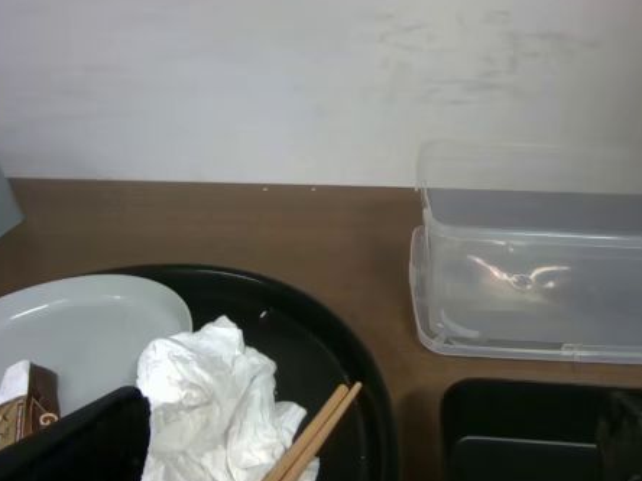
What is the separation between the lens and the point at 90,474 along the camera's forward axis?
8.1cm

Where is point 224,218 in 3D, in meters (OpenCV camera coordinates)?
(-0.109, -0.025, 0.558)

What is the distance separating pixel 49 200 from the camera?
2.036 feet

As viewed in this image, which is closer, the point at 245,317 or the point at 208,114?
the point at 245,317

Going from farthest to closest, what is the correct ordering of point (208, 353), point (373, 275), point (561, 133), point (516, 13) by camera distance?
point (561, 133) > point (516, 13) > point (373, 275) > point (208, 353)

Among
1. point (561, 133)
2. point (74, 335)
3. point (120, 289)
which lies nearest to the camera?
point (74, 335)

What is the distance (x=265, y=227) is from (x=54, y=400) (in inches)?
11.47

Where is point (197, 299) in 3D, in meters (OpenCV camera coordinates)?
(-0.103, 0.050, 0.409)

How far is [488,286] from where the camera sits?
313 mm

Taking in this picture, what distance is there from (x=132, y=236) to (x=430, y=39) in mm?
398

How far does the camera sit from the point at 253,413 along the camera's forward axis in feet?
0.879

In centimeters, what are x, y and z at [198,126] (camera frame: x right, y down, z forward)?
(-15.4, -14.6, 62.0)

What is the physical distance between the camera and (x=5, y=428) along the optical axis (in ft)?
0.834

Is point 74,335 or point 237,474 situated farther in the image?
point 74,335

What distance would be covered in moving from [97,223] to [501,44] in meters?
0.504

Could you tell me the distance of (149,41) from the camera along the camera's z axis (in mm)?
575

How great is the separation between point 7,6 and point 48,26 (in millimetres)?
46

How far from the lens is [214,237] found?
0.520 m

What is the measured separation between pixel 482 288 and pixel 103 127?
1.767 ft

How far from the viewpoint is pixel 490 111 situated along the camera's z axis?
55.8 centimetres

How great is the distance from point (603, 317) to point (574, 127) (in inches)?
12.86

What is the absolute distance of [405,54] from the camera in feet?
1.774

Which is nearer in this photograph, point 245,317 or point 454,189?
point 245,317
